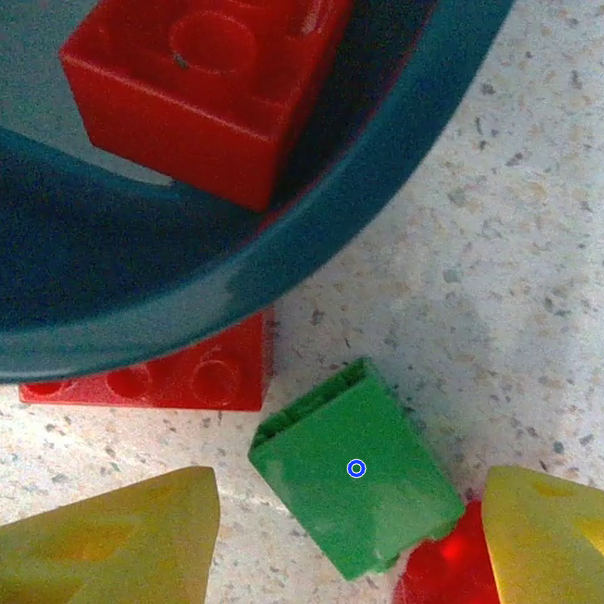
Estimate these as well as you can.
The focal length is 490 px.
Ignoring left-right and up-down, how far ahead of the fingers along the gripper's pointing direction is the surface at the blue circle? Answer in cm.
0.9 centimetres.
